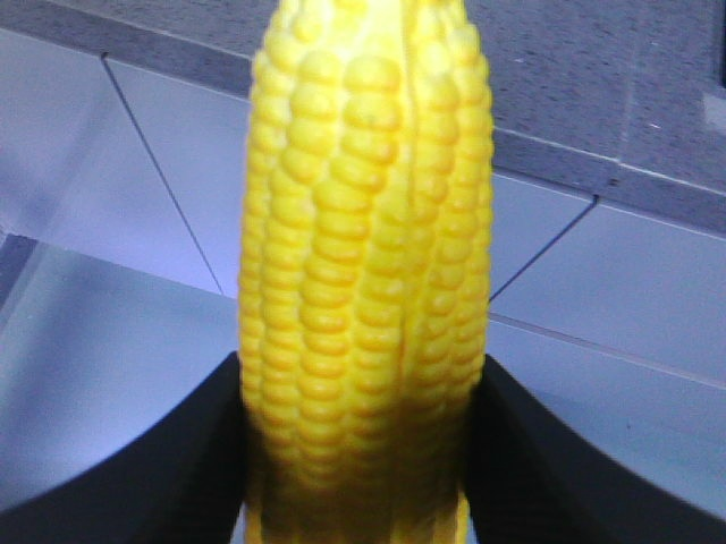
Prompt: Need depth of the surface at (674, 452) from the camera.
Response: Around 110.3 centimeters

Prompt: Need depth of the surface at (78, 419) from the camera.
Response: Around 104.0 centimeters

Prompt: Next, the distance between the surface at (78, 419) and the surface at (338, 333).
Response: Around 112.8 centimeters

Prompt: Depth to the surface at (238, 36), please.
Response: Around 38.1 centimeters

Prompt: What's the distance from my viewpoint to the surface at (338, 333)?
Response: Around 8.6 centimeters

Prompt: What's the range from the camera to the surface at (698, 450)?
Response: Around 110.6 centimeters

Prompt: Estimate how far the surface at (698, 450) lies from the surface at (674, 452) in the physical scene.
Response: Around 4.9 centimeters

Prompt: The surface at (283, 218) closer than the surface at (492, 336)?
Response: Yes

